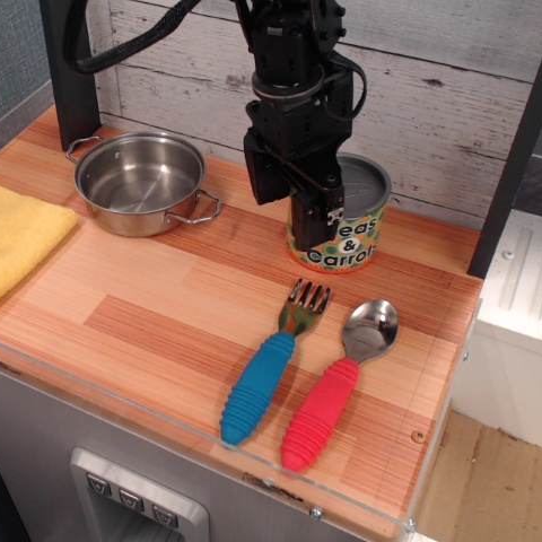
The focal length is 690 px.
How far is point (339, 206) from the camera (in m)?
0.396
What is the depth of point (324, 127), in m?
0.400
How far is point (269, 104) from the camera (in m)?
0.393
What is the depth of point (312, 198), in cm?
39.8
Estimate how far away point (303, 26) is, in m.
0.349
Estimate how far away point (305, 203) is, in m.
0.398
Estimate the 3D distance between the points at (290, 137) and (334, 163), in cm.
2.9
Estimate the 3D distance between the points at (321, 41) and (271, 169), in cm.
12.0
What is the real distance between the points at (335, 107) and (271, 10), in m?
0.067
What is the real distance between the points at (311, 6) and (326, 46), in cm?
3.4
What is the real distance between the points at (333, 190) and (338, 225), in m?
0.047
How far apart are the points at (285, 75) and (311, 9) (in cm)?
4.1
